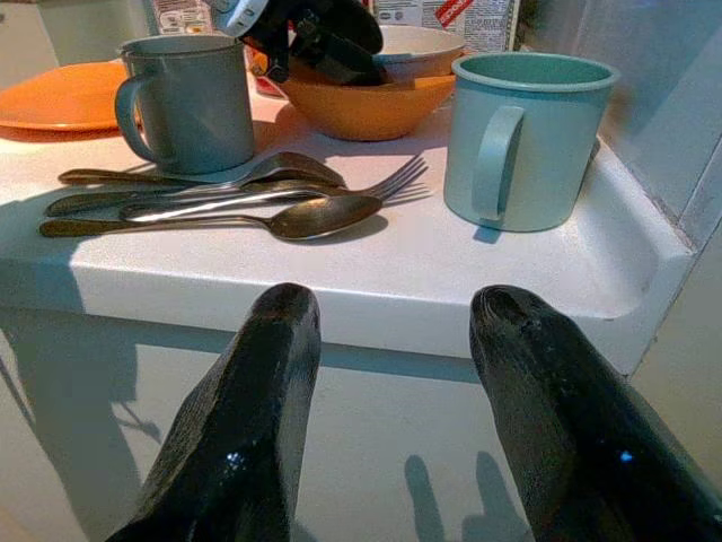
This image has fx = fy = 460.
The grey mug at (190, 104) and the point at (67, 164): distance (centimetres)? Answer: 11.7 cm
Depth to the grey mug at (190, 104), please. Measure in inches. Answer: 11.6 in
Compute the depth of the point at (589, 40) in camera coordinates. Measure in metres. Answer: 0.313 m
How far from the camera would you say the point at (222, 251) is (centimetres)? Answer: 24.1 cm
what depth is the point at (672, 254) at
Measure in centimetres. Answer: 18.3 cm
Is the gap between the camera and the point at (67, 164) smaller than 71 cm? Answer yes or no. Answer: Yes
